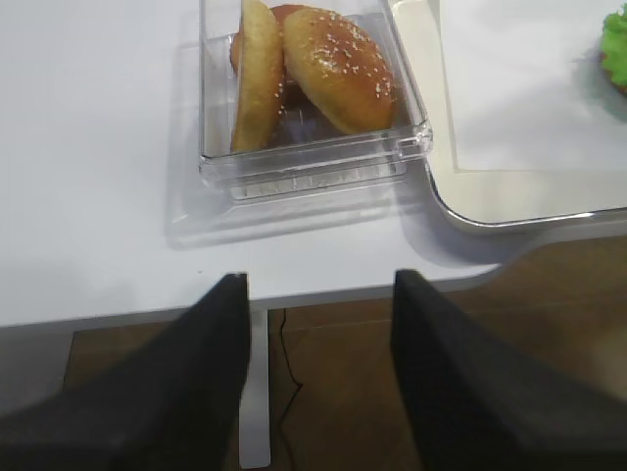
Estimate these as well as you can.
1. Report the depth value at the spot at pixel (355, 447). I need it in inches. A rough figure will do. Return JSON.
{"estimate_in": 36}
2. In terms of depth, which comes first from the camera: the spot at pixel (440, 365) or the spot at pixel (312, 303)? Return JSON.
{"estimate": "spot at pixel (440, 365)"}
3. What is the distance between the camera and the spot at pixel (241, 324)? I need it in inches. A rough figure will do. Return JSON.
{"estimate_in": 4}
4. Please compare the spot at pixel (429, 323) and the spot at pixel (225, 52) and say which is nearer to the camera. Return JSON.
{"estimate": "spot at pixel (429, 323)"}
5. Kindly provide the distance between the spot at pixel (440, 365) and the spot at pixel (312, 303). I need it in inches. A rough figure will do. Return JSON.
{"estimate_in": 7}
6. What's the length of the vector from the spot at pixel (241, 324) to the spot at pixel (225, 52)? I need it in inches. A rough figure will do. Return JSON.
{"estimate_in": 11}
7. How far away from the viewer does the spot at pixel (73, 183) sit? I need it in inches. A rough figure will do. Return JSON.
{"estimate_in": 12}
